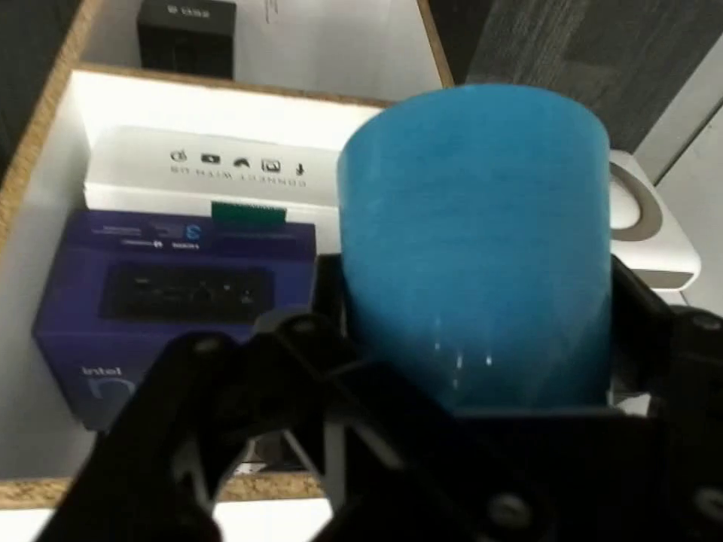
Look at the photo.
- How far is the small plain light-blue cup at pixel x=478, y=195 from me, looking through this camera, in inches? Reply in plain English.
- The small plain light-blue cup at pixel x=478, y=195 lies at roughly 4.6 inches from the camera.
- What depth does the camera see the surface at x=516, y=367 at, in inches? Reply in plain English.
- Relative to the camera, the surface at x=516, y=367 sits at a depth of 4.5 inches.
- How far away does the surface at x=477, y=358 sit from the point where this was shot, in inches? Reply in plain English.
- In camera coordinates, the surface at x=477, y=358 has a depth of 4.5 inches.
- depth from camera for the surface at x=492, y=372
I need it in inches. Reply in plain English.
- The estimated depth of the surface at x=492, y=372 from the camera is 4.5 inches.
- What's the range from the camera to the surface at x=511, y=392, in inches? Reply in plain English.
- From where the picture was taken, the surface at x=511, y=392 is about 4.5 inches away.
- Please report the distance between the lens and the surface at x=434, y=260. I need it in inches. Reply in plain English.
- The camera's distance to the surface at x=434, y=260 comes out to 4.6 inches.
